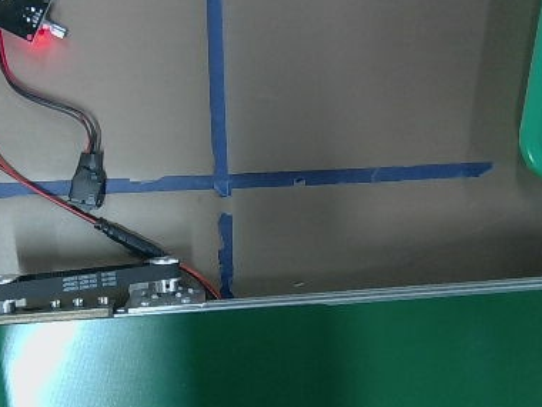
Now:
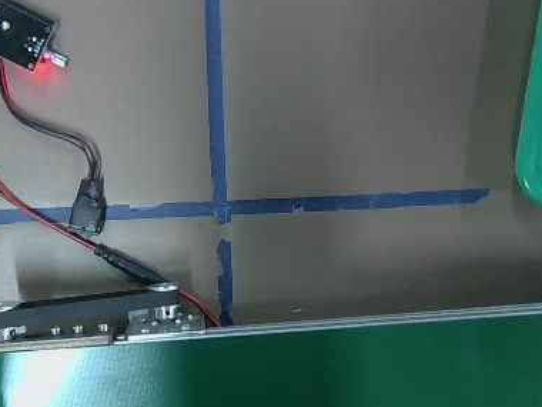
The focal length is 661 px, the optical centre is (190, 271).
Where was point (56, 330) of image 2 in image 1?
[56, 303]
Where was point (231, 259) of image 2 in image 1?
[232, 233]
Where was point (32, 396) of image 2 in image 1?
[32, 369]
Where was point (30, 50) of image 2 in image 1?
[29, 21]
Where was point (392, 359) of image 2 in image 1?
[393, 332]
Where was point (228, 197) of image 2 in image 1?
[229, 171]
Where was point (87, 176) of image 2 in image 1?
[87, 149]
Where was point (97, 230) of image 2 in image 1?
[97, 204]
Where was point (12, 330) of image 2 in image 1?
[12, 303]
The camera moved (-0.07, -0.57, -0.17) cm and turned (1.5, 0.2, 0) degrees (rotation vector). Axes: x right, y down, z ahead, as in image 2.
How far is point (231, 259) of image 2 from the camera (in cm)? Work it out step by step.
Match in image 1: (232, 233)
Lens distortion: small
Without the rotation = (232, 233) rotated by (-1.5, -0.2, 0) degrees = (230, 250)
Shift in y = 250 - 259 = -9 px, too small to triangulate
Depth ≈ 45.8 cm
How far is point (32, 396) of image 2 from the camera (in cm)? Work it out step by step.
Match in image 1: (32, 369)
Lens distortion: small
Without the rotation = (32, 369) rotated by (-1.5, -0.2, 0) degrees = (29, 387)
Shift in y = 387 - 396 = -9 px, too small to triangulate
Depth ≈ 39.4 cm
